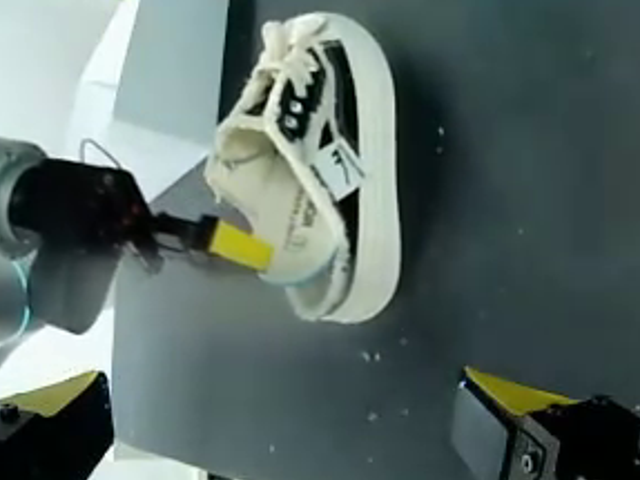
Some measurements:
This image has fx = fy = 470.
(1) I'm about to grab the shoe at (306, 148). How wide is it?
Solution: 13.7 centimetres
(2) Looking at this photo, what's the depth of the shoe at (306, 148)?
Solution: 30.3 centimetres
